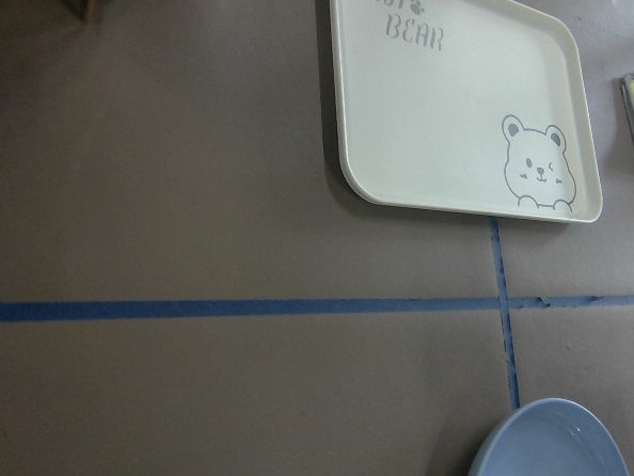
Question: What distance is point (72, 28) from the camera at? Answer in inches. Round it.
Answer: 11

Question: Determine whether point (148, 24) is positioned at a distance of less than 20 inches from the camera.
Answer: Yes

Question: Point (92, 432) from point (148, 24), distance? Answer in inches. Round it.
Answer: 10

